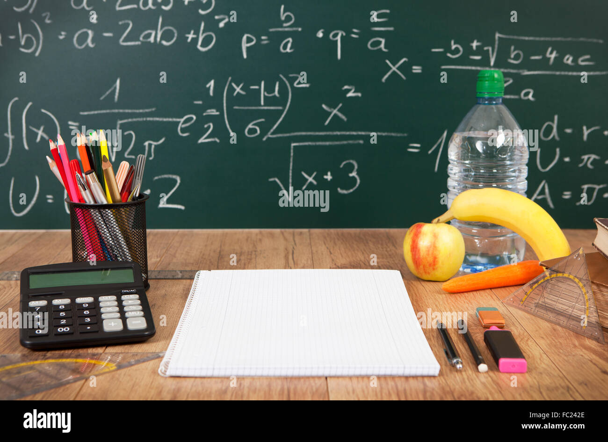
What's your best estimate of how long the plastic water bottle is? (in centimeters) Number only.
23.8
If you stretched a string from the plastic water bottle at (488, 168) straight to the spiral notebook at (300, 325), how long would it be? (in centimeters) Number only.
40.6
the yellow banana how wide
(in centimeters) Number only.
3.6
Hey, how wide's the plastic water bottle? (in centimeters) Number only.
9.5
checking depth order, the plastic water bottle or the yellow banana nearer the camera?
yellow banana
